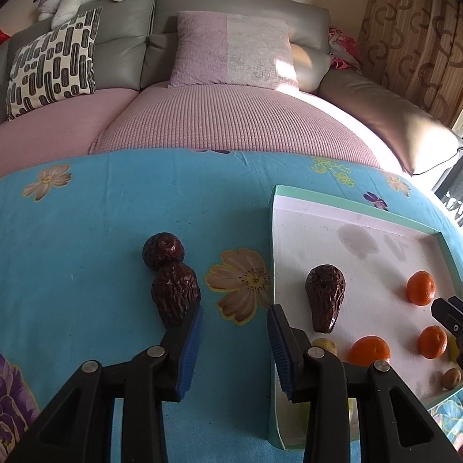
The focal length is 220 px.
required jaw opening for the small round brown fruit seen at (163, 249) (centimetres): 2.4
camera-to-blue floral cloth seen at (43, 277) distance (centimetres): 15.7
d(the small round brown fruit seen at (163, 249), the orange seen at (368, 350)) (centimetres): 17.2
